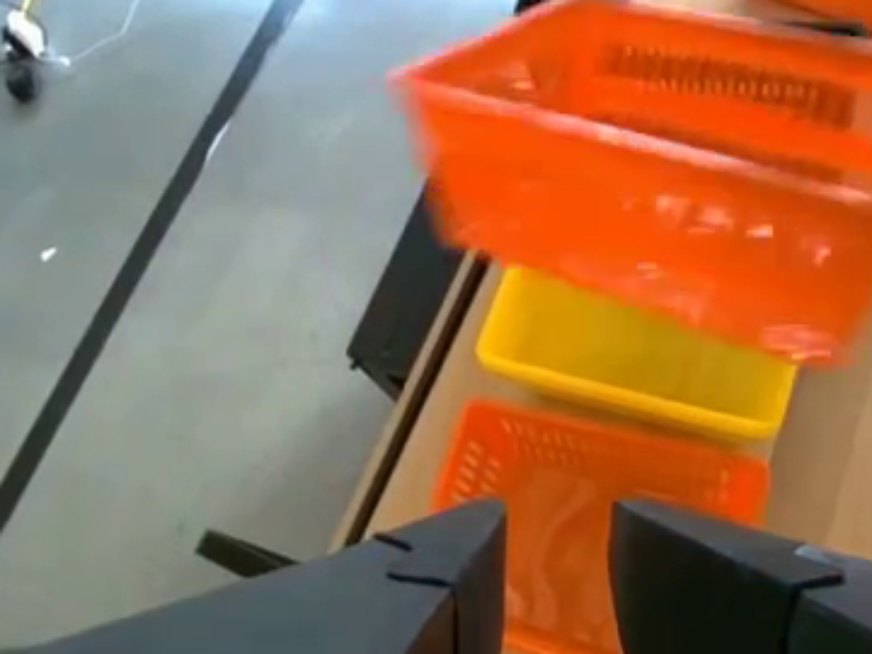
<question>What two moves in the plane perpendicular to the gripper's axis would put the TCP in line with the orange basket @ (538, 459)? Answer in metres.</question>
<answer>0.016 metres right, 0.121 metres down</answer>
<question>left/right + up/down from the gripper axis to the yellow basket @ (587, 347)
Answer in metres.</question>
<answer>0.045 metres right, 0.069 metres down</answer>
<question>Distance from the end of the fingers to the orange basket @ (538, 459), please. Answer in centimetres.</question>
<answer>32.4 centimetres</answer>
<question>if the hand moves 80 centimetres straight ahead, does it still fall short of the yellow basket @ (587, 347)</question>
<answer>no</answer>
